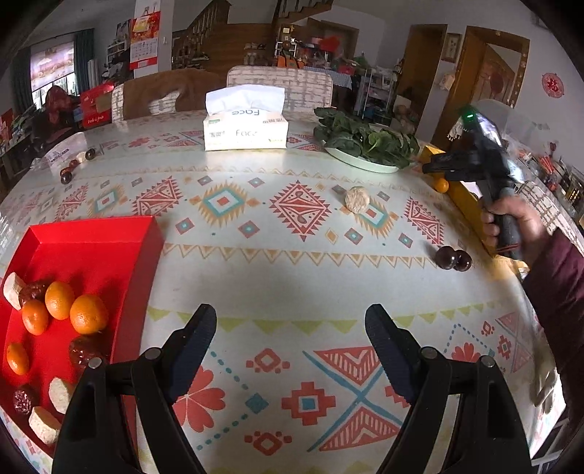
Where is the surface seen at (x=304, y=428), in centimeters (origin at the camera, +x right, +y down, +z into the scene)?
(0.9, 12.2, 11.3)

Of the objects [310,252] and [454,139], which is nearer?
[310,252]

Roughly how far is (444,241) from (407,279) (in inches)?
4.38

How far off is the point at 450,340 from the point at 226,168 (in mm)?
350

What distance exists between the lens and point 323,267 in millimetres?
206

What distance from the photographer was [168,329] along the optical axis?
0.146 m

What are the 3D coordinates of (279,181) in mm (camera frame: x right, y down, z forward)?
(-16, -87, 293)

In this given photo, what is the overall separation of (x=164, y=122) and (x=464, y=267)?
674 mm

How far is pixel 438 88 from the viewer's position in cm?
183.3

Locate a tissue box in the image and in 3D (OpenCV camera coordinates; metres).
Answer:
(245, 126), at (-0.071, -0.187, 0.312)

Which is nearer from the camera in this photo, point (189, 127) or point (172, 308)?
point (172, 308)

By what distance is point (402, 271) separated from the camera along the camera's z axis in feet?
0.703

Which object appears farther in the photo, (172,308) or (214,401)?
(172,308)

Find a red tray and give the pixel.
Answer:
(91, 240)

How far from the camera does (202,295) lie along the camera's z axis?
6.72 inches

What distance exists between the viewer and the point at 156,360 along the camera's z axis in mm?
62

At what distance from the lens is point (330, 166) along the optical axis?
1.119ft

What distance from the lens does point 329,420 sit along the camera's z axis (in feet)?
0.387

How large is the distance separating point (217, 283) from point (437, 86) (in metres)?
3.256
